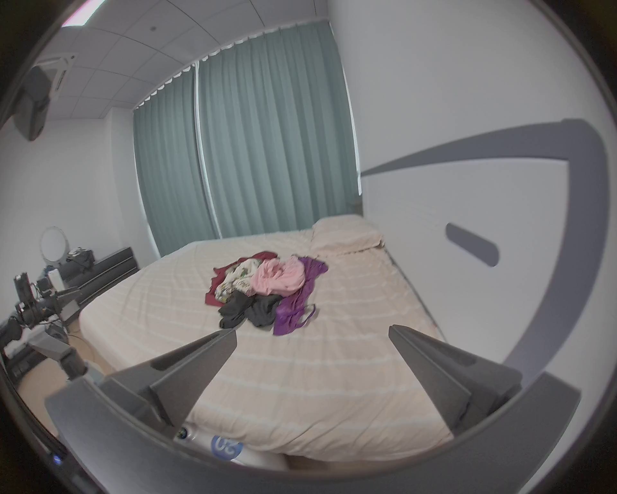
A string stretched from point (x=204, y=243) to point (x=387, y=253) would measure one hundred seventy-nine centimetres.
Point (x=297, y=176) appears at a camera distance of one hundred seventy-one centimetres.
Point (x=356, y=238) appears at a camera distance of ninety centimetres.
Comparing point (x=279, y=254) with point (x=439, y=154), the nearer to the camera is point (x=439, y=154).
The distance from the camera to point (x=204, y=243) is one hundred sixty-seven centimetres.
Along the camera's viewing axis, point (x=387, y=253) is seventy-nine centimetres out.
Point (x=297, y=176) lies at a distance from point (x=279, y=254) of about one hundred six centimetres.
